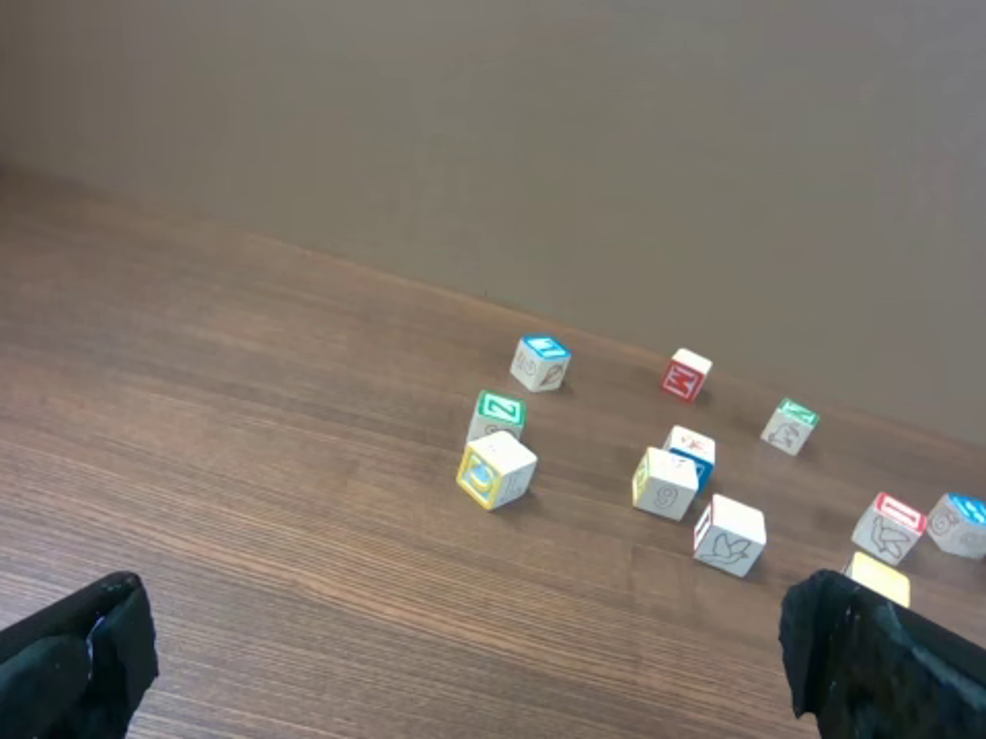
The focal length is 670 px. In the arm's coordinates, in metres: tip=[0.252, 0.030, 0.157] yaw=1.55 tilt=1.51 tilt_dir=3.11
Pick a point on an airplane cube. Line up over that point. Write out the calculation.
Airplane cube: pixel (732, 524)
Where the gripper would land: below the picture
Offset right in the picture ~ 0.184 m
Offset up in the picture ~ 0.219 m
Picture right, in the arm's axes = (cos(yaw), sin(yaw)) = (cos(1.55), sin(1.55)) = (0.021, 1.000)
Picture up, in the arm's axes = (-sin(yaw), cos(yaw)) = (-1.000, 0.021)
Move = offset right * picture right + offset up * picture up = 0.184 * (0.021, 1.000) + 0.219 * (-1.000, 0.021) = (-0.215, 0.189) m
Goal = tip + move = (0.252, 0.030) + (-0.215, 0.189) = (0.037, 0.219) m
Distance to move = sqrt((-0.215)**2 + 0.189**2) = 0.286 m
Already lined up (within 0.02 m)? 0.286 >= 0.02, so no
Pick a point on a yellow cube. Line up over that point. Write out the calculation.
Yellow cube: pixel (878, 571)
Where the gripper would land: below the picture
Offset right in the picture ~ 0.267 m
Offset up in the picture ~ 0.202 m
Picture right, in the arm's axes = (cos(yaw), sin(yaw)) = (cos(1.55), sin(1.55)) = (0.021, 1.000)
Picture up, in the arm's axes = (-sin(yaw), cos(yaw)) = (-1.000, 0.021)
Move = offset right * picture right + offset up * picture up = 0.267 * (0.021, 1.000) + 0.202 * (-1.000, 0.021) = (-0.196, 0.271) m
Goal = tip + move = (0.252, 0.030) + (-0.196, 0.271) = (0.056, 0.301) m
Distance to move = sqrt((-0.196)**2 + 0.271**2) = 0.334 m
Already lined up (within 0.02 m)? 0.334 >= 0.02, so no
